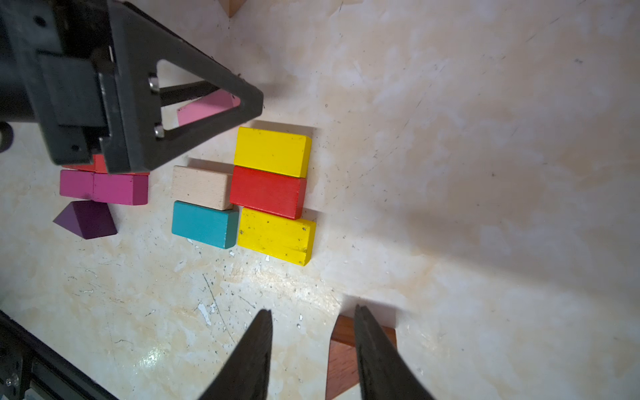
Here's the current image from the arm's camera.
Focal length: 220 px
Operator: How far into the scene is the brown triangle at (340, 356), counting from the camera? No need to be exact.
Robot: About 15 cm.
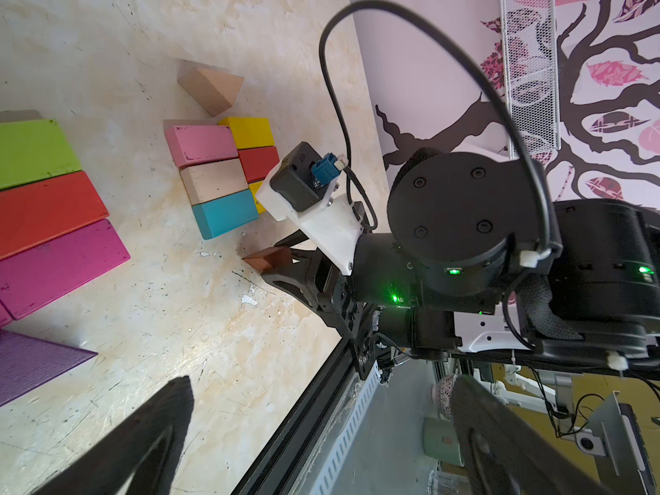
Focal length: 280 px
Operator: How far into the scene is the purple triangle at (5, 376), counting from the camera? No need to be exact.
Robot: About 12 cm.
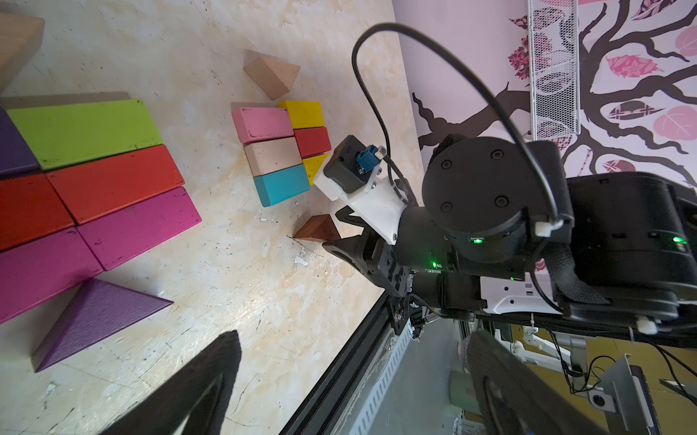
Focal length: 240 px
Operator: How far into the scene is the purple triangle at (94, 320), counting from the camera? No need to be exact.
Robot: About 13 cm.
